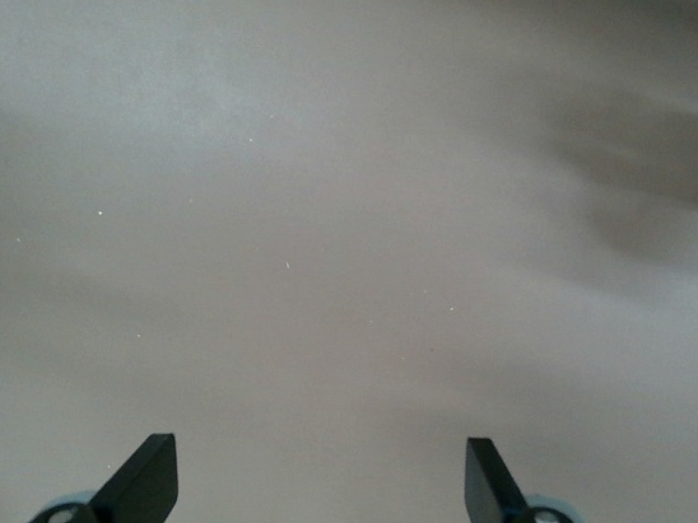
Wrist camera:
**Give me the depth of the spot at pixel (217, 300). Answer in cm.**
57.1cm.

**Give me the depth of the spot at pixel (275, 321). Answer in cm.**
57.1cm.

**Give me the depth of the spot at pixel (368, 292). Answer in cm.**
56.2cm.

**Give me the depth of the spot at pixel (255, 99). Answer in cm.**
54.5cm.

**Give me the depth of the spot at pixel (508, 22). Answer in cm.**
52.4cm.

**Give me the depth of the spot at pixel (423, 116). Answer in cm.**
53.9cm.

